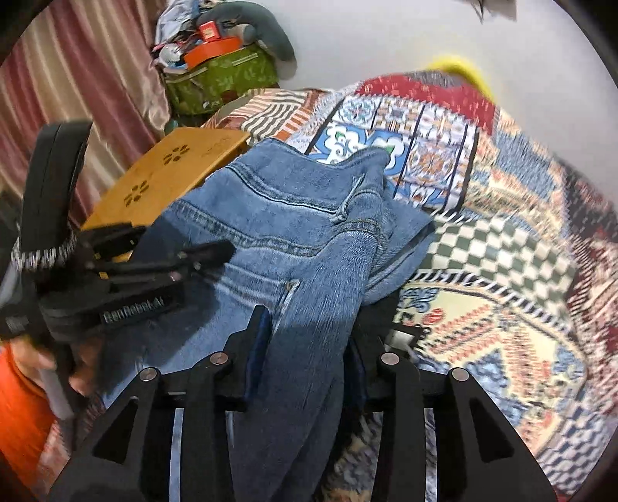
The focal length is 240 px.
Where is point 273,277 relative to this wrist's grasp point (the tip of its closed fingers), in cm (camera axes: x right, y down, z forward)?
(-1.8, -2.4, 1.1)

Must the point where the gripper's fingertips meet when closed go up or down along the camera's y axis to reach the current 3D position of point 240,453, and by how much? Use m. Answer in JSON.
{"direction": "down", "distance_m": 0.044}

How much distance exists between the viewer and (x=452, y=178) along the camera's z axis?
22.6 centimetres

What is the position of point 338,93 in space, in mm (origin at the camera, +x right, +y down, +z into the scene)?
(68, -304, 367)

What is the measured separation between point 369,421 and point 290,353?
7.2 centimetres

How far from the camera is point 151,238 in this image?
0.170m

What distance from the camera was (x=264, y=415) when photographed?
77 mm

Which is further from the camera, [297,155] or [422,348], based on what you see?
[297,155]

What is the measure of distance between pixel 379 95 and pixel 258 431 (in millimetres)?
422

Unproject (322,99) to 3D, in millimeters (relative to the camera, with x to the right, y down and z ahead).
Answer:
(42, -316, 404)

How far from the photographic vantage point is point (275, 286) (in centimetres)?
13.5

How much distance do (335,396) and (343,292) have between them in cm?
4.3

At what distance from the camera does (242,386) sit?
0.065m

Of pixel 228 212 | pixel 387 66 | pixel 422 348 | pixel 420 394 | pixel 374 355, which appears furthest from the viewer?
pixel 387 66

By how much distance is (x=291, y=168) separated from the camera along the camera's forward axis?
207 millimetres

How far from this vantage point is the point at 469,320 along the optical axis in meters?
0.130

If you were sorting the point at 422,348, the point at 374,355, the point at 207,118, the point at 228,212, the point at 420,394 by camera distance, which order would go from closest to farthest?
the point at 420,394
the point at 374,355
the point at 422,348
the point at 228,212
the point at 207,118

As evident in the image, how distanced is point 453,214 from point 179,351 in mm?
278

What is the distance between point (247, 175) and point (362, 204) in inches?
4.53

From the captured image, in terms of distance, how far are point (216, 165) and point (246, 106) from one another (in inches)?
13.40

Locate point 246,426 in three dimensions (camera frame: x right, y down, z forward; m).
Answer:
(-0.023, 0.069, 0.077)

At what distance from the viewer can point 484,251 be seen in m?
0.167

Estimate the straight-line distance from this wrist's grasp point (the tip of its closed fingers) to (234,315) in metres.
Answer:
0.043

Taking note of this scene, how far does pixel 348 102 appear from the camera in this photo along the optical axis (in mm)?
328

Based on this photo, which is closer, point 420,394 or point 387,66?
point 420,394

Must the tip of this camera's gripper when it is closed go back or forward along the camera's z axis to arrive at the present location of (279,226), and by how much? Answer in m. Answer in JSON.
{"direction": "forward", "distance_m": 0.041}

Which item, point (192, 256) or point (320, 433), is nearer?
point (320, 433)
